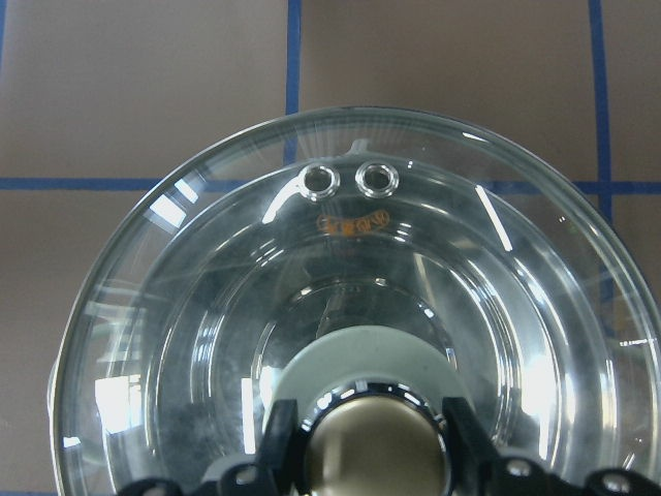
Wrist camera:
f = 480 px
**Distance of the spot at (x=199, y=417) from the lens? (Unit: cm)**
22.9 cm

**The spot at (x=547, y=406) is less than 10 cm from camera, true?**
no

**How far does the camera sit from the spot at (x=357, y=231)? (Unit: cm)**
23.3 cm

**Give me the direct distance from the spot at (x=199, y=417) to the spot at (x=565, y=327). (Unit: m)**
0.176 m

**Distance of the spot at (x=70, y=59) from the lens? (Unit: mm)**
377 mm

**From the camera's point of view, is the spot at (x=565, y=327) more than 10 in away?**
no

